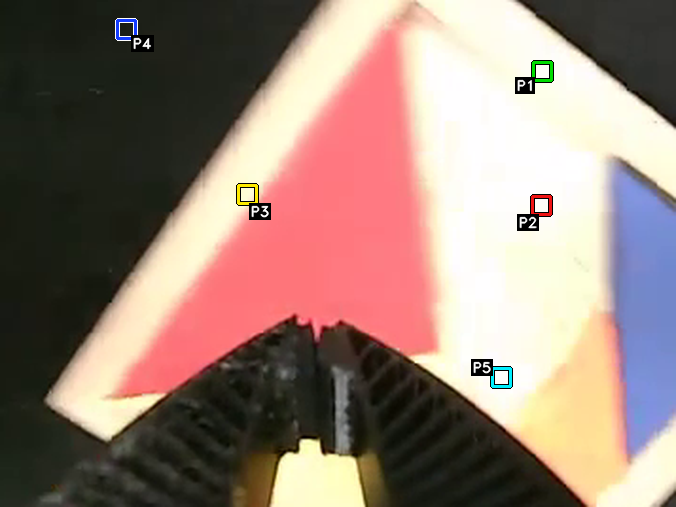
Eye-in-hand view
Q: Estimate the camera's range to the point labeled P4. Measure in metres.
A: around 0.169 meters
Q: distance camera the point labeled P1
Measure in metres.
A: around 0.162 meters
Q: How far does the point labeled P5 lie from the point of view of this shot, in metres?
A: around 0.188 meters
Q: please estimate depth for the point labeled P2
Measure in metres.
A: around 0.176 meters
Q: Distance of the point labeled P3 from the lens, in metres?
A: around 0.173 meters
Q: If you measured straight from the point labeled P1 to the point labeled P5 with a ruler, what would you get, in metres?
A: around 0.068 meters
